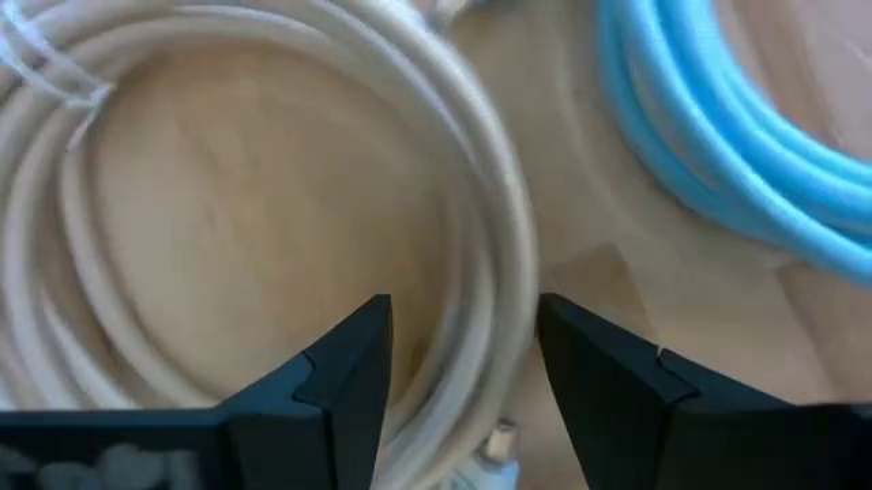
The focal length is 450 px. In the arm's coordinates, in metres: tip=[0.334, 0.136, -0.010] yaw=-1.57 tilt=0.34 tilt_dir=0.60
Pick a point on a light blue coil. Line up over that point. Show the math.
Light blue coil: pixel (767, 183)
Spot straight below the gripper: (476, 318)
Offset right in the image: about 0.059 m
Offset up in the image: about 0.032 m
Image right, in the arm's axes = (cos(yaw), sin(yaw)) = (cos(-1.57), sin(-1.57)) = (0.001, -1.000)
Image up, in the arm's axes = (-sin(yaw), cos(yaw)) = (1.000, 0.001)
Move = offset right * image right + offset up * image up = 0.059 * (0.001, -1.000) + 0.032 * (1.000, 0.001) = (0.032, -0.059) m
Goal = tip + move = (0.334, 0.136) + (0.032, -0.059) = (0.366, 0.077) m
Length of the move = sqrt(0.032^2 + (-0.059)^2) = 0.067 m
Lined up to begin with (within 0.02 m)? 0.067 >= 0.02, so no
